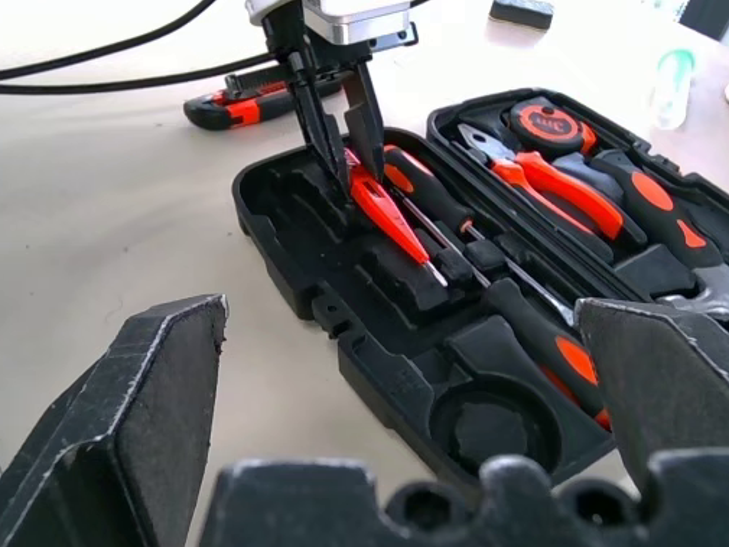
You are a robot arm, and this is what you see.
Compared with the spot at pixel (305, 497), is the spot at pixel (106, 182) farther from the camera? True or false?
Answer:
True
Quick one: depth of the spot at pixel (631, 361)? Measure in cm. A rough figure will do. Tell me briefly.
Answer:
8 cm from the camera.
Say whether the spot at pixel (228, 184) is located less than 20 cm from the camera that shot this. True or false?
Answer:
False
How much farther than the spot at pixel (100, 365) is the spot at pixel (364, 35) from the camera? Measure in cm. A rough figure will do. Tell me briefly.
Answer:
Looks like 18 cm.
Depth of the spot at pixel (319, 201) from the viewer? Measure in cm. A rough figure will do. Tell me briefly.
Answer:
The spot at pixel (319, 201) sits about 34 cm away.
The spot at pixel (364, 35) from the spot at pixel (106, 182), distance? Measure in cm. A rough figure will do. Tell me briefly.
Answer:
The distance is about 20 cm.
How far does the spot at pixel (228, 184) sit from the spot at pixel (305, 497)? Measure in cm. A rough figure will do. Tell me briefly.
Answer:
I get 34 cm.
